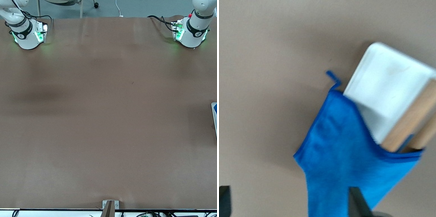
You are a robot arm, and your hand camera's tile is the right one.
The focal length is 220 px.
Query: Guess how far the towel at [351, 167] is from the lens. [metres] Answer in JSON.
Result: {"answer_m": 0.257}
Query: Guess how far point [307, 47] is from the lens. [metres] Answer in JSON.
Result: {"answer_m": 0.312}
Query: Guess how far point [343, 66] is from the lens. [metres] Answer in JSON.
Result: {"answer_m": 0.324}
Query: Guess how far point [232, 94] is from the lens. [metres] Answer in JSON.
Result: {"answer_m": 0.334}
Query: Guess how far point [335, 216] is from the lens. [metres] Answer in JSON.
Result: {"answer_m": 0.258}
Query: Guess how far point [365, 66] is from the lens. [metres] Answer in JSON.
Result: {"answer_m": 0.321}
